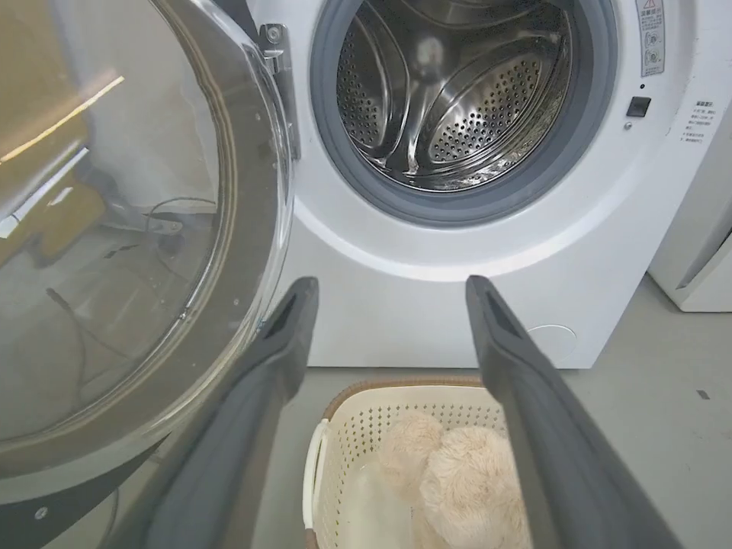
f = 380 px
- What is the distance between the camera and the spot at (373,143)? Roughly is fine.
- Estimated at 0.80 metres.
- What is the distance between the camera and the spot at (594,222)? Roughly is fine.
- Estimated at 0.47 metres.
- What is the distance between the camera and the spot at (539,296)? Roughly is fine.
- Estimated at 0.55 metres.
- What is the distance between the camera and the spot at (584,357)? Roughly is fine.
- Estimated at 0.63 metres.
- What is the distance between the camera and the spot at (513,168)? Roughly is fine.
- Estimated at 0.48 metres.
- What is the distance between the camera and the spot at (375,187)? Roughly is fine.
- Estimated at 0.48 metres.
